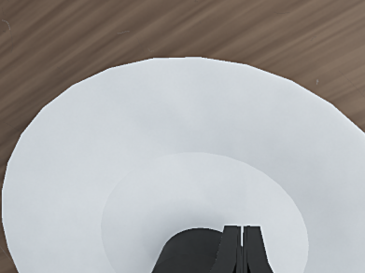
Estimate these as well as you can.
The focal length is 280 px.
[INFO] the plate at <202, 171> camera distance: 15 centimetres.
[INFO] the cap at <185, 272> camera distance: 14 centimetres.
[INFO] the spot at <205, 108> camera distance: 13 centimetres.
[INFO] the spot at <94, 208> camera distance: 17 centimetres.
[INFO] the spot at <196, 33> camera distance: 13 centimetres.
[INFO] the spot at <245, 222> camera distance: 15 centimetres.
